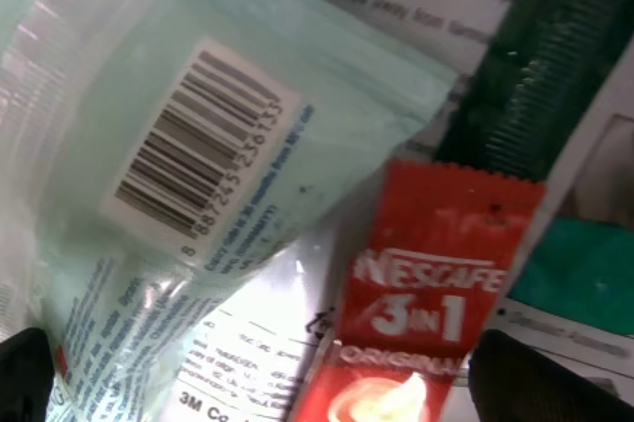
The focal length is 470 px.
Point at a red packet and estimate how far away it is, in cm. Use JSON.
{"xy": [429, 272], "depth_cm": 8.6}
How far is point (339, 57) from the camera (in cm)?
7.6
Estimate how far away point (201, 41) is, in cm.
7.1
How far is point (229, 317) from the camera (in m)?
0.098
